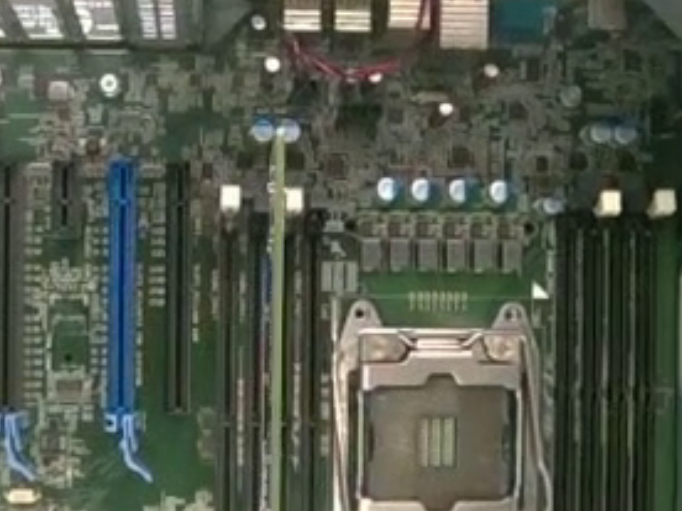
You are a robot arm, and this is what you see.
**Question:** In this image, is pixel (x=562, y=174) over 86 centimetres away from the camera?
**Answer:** No

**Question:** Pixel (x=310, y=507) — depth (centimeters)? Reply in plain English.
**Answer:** The distance between the camera and pixel (x=310, y=507) comes out to 34.9 centimetres.

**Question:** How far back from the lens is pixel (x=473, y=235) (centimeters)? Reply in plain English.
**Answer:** The camera is separated from pixel (x=473, y=235) by 37.1 centimetres.

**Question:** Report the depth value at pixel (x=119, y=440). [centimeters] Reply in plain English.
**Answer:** In camera coordinates, pixel (x=119, y=440) has a depth of 34.4 centimetres.

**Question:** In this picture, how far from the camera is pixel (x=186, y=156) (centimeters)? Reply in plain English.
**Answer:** The estimated depth of pixel (x=186, y=156) from the camera is 35.8 centimetres.

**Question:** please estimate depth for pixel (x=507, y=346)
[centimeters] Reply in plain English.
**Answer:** Relative to the camera, pixel (x=507, y=346) sits at a depth of 36.5 centimetres.

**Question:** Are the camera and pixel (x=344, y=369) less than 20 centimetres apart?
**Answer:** No

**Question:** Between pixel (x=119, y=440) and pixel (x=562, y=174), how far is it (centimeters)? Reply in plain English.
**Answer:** The Euclidean distance from pixel (x=562, y=174) to pixel (x=119, y=440) measures 19.2 centimetres.

